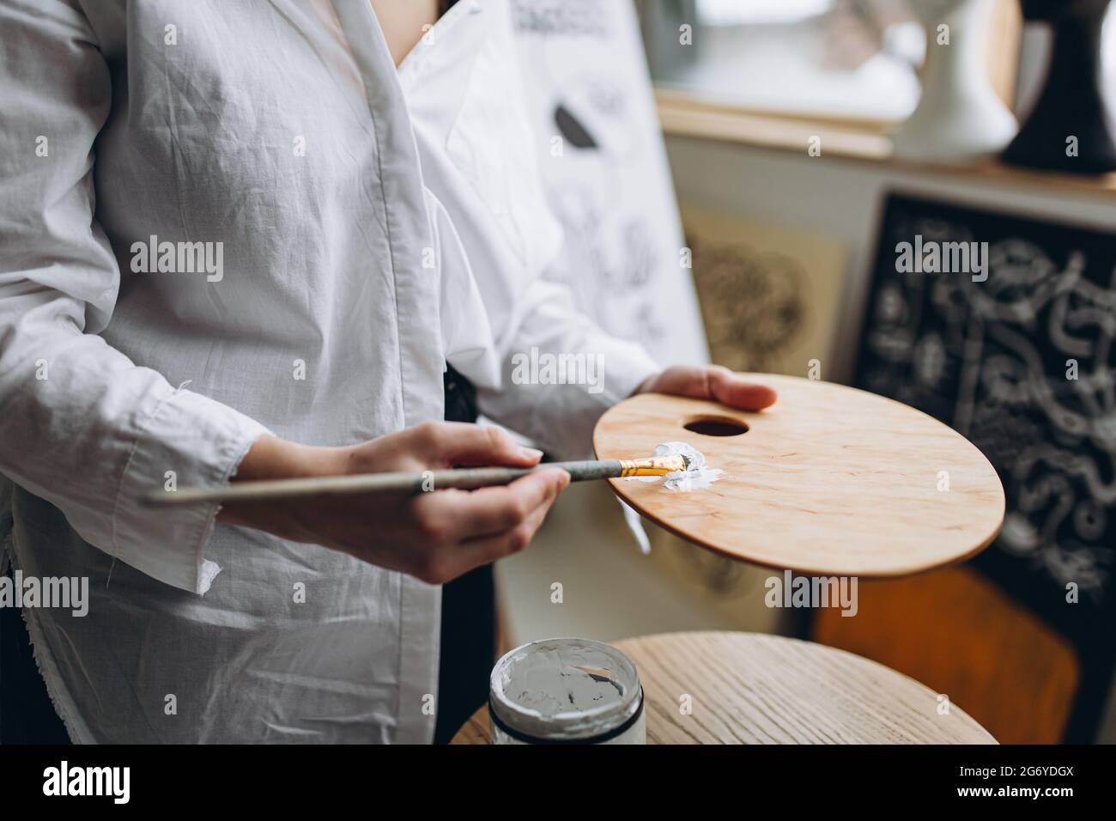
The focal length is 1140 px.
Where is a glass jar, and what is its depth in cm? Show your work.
Location: (566, 695)
Edges: (489, 691), (642, 698)
Span in the image = sqrt((642 - 489)^2 + (698 - 691)^2) = 153 px
Actual span: about 8.7 cm
Depth = focal length * actual span / span in the image = 1140 * 8.7 / 153 = 64.8 cm
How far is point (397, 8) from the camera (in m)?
0.795
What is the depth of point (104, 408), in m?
0.629
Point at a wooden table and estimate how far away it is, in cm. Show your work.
Location: (773, 695)
Edges: (482, 708), (991, 739)
Span in the image = sqrt((991 - 482)^2 + (739 - 708)^2) = 510 px
Actual span: about 36.1 cm
Depth = focal length * actual span / span in the image = 1140 * 36.1 / 510 = 80.7 cm
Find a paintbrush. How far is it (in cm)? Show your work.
Location: (413, 483)
Edges: (141, 501), (685, 465)
Span in the image = sqrt((685 - 141)^2 + (501 - 465)^2) = 545 px
Actual span: about 28.0 cm
Depth = focal length * actual span / span in the image = 1140 * 28.0 / 545 = 58.6 cm
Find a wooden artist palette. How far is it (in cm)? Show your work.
Location: (815, 478)
Edges: (594, 445), (1003, 508)
Span in the image = sqrt((1003 - 594)^2 + (508 - 445)^2) = 414 px
Actual span: about 24.8 cm
Depth = focal length * actual span / span in the image = 1140 * 24.8 / 414 = 68.3 cm
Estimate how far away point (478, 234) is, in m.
0.801
